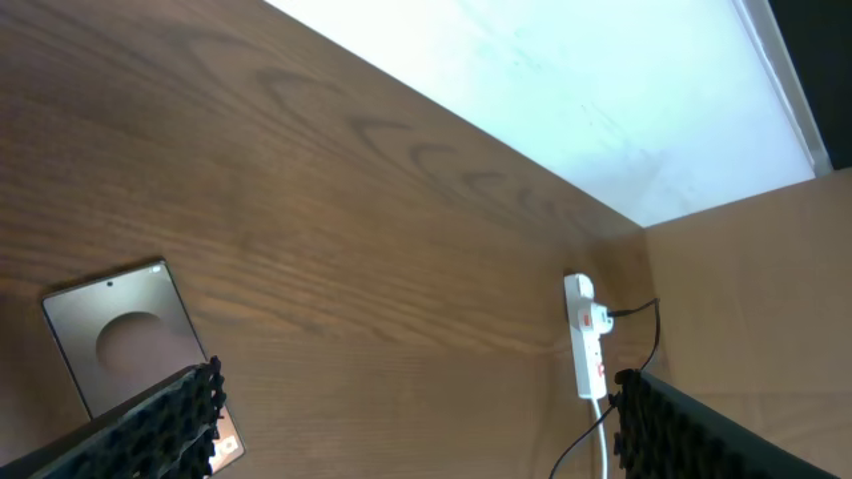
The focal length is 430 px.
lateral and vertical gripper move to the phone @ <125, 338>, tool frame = left 8.4 in, then down 4.8 in
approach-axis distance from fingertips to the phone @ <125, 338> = 6.6 in
